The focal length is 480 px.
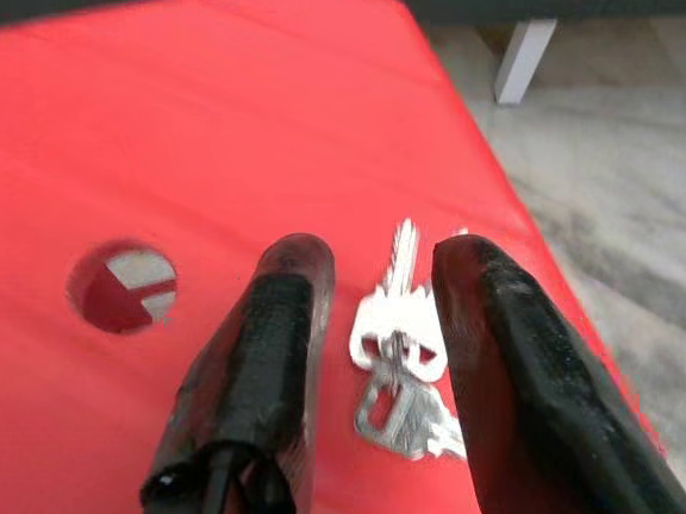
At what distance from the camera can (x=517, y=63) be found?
0.727 meters

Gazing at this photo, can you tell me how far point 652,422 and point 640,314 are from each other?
13.7 cm

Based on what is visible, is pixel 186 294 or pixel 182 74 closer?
pixel 186 294

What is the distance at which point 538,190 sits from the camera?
2.371 feet

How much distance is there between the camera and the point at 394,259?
0.148 m

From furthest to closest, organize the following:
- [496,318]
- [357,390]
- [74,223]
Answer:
[74,223] > [357,390] > [496,318]

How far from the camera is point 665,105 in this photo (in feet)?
2.627

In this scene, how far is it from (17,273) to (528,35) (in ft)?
2.388

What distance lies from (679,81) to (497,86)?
33.1cm

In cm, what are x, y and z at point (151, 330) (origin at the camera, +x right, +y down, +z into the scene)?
(-5.2, 2.0, 13.3)

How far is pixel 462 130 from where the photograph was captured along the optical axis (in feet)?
0.587

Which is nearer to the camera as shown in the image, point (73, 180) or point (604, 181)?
point (73, 180)

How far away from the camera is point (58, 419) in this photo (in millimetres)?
116

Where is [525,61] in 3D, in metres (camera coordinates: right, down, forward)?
(0.276, -0.297, 0.721)

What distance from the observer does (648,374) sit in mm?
583

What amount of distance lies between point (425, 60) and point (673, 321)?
0.597 m

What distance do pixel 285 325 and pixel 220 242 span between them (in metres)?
0.090

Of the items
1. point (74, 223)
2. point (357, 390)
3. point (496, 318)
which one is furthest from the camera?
point (74, 223)

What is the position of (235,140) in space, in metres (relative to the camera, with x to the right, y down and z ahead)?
(-0.038, -0.041, 0.169)

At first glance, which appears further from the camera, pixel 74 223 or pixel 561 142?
pixel 561 142

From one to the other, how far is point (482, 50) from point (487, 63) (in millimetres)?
33

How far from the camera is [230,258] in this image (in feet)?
0.475

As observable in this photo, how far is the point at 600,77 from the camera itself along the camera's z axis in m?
0.830
